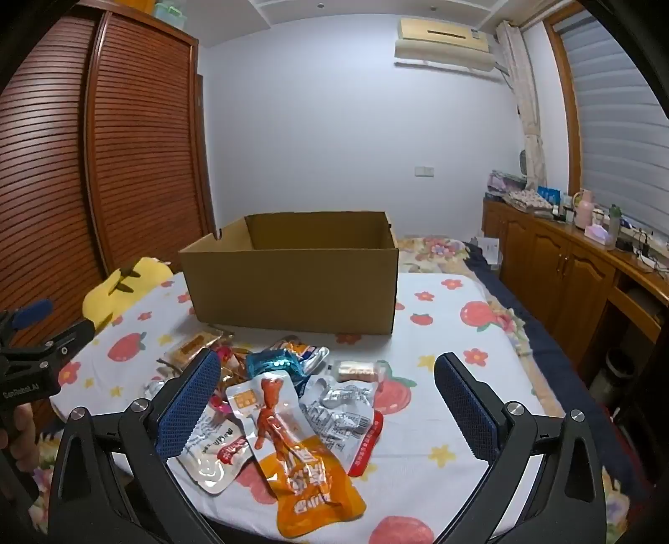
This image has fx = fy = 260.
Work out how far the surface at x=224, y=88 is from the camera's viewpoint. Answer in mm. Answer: 1712 mm
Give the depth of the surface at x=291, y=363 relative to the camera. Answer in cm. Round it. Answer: 26 cm
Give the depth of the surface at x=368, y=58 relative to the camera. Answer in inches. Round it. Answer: 59 in
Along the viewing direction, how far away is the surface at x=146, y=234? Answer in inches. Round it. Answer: 33 in
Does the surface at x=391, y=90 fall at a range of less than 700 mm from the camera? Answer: no
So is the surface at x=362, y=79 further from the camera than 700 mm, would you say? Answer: yes
